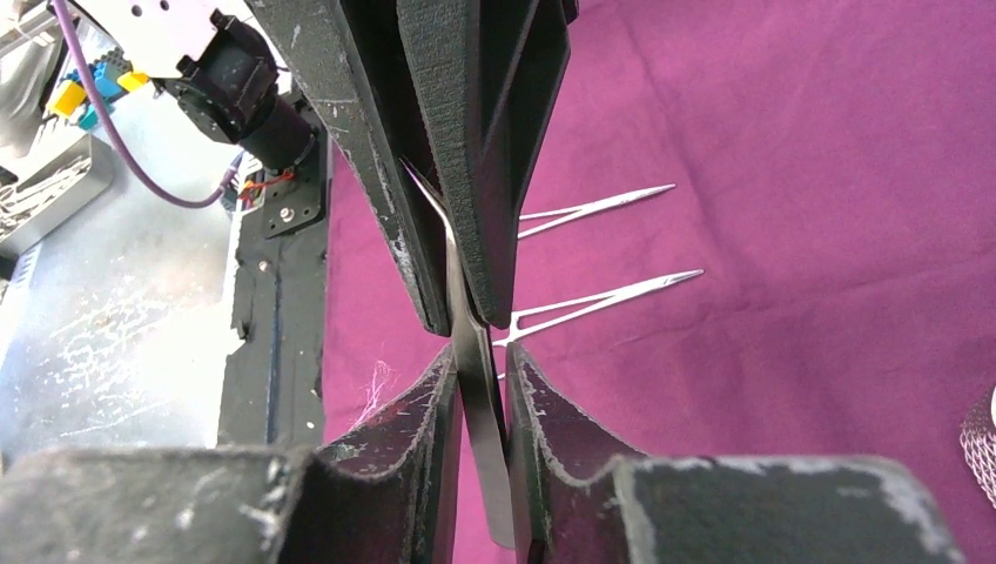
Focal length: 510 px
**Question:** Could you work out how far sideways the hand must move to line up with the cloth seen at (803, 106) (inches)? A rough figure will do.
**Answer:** My estimate is 8 in right.

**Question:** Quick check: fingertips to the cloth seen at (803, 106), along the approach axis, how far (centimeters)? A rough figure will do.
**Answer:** That'd be 23 cm.

